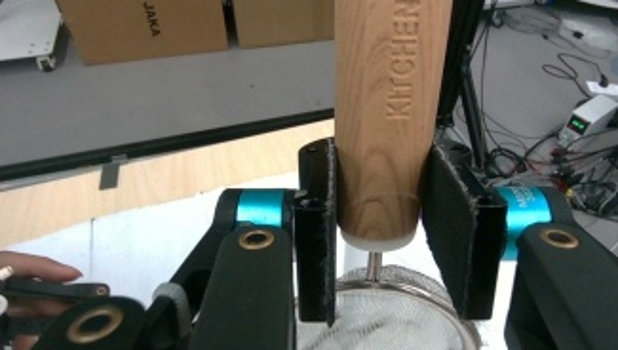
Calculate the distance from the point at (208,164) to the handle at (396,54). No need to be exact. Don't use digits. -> fifty-one centimetres
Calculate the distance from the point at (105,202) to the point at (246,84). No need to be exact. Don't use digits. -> one hundred twenty-six centimetres
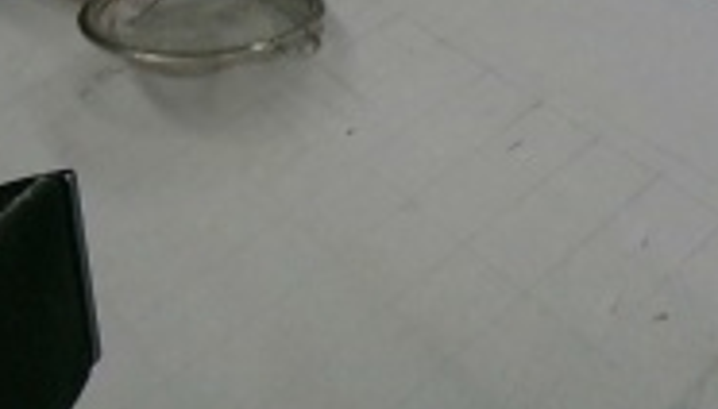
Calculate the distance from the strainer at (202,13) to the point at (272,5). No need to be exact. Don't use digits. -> two centimetres
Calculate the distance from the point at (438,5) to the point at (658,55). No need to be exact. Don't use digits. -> seven centimetres
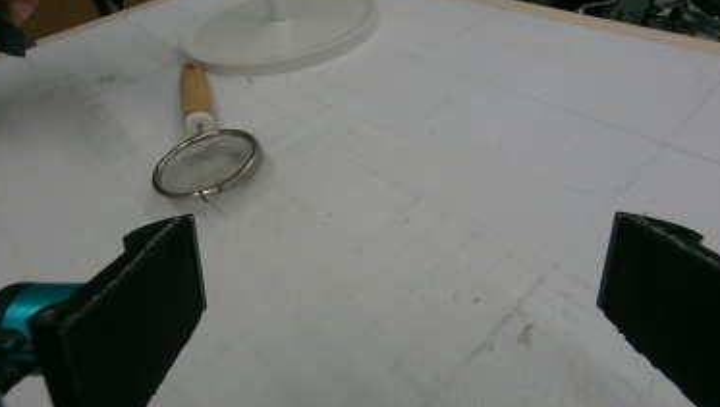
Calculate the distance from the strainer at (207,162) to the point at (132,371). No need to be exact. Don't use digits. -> twenty-four centimetres
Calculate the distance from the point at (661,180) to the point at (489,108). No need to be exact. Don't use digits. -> eleven centimetres
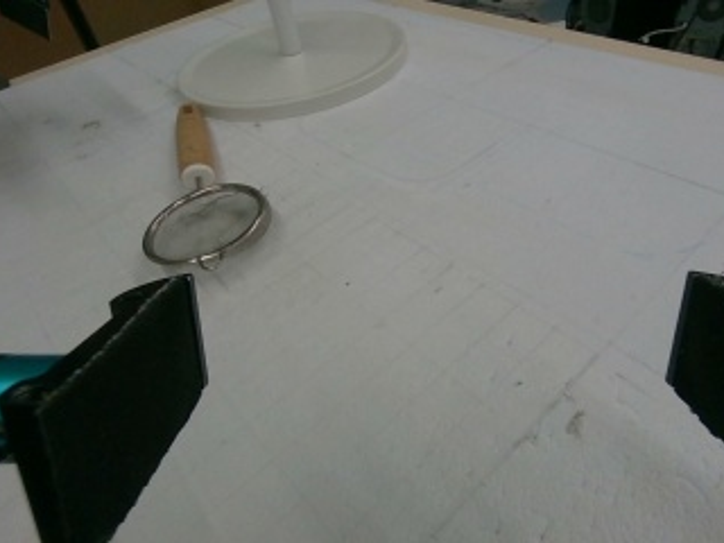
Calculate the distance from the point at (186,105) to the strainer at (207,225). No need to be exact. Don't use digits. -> fifteen centimetres
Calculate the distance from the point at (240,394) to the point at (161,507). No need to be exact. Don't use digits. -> five centimetres
